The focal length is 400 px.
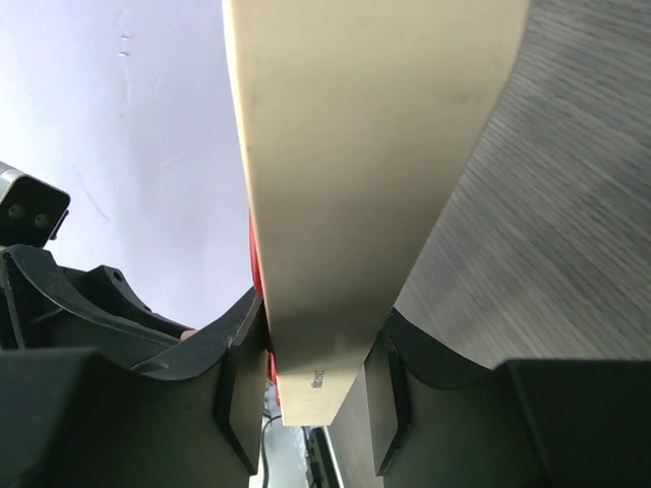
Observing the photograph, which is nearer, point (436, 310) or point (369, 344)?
point (369, 344)

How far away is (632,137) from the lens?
109mm

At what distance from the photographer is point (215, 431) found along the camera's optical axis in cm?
6.6

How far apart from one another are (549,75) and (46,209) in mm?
274

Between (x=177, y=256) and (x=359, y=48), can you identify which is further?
(x=177, y=256)

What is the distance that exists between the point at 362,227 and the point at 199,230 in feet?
1.439

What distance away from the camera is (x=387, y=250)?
73 mm

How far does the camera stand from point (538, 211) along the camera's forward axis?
141mm

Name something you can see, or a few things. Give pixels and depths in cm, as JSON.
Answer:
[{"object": "power strip", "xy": [366, 153], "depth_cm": 5.4}]

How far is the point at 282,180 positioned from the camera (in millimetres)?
57

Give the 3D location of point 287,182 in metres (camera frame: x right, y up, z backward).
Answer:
(-0.006, 0.009, -0.058)

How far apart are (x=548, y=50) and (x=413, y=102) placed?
11.6cm

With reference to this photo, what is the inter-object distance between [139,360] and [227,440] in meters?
0.135

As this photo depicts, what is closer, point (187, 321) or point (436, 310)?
point (436, 310)

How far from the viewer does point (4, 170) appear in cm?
21.8

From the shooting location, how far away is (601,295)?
0.121 meters

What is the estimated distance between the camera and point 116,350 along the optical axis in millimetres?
187

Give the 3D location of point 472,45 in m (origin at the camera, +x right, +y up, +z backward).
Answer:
(0.016, 0.022, -0.043)
